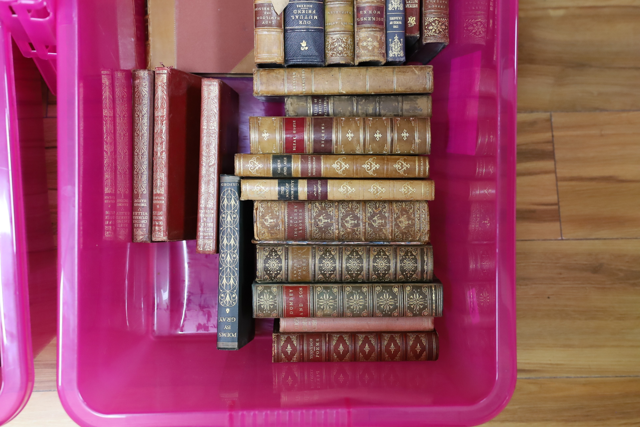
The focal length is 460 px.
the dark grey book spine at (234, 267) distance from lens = 45 centimeters
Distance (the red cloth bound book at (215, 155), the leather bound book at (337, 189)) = 12 centimeters
